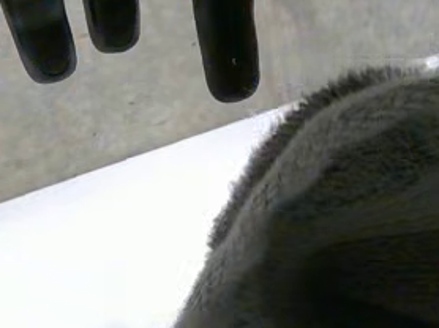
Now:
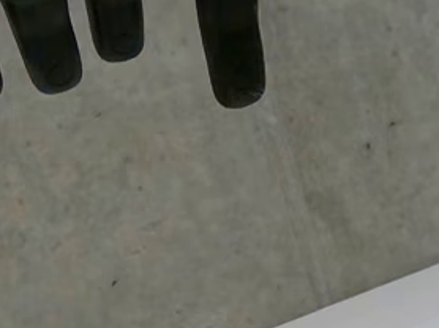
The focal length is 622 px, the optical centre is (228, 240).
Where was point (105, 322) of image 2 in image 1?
[52, 111]
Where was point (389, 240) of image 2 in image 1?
[354, 38]
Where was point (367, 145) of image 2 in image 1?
out of view
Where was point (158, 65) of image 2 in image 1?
out of view
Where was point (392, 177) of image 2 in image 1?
out of view
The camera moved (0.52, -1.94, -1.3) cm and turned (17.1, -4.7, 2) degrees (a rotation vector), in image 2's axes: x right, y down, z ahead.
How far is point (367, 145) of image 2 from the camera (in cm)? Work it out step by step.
Same point in image 1: out of view, so can't triangulate
Depth by eye ≈ 68.3 cm
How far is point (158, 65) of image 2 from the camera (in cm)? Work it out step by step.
Same point in image 1: out of view, so can't triangulate
Depth by eye ≈ 62.0 cm
